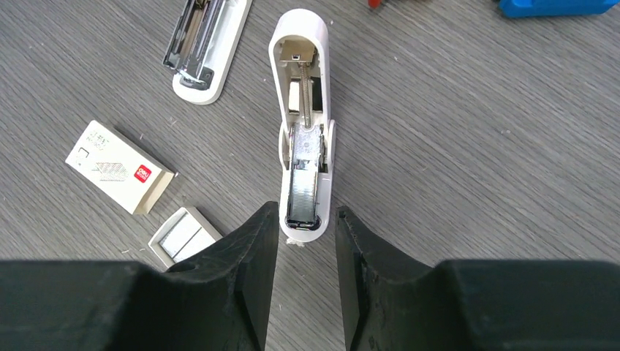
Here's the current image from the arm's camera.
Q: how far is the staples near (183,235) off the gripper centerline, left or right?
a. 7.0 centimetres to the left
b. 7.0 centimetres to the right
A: a
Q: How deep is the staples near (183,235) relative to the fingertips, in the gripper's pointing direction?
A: 0.5 centimetres
